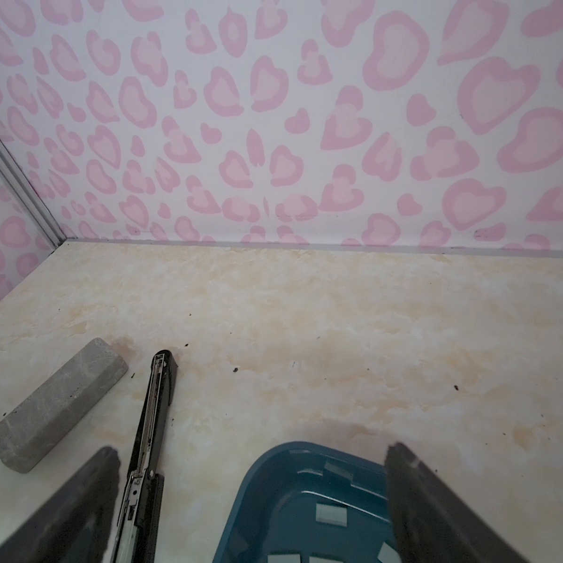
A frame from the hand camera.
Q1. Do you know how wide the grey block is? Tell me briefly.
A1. 6.9 centimetres or so.

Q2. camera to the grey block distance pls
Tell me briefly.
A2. Estimated at 37.0 centimetres.

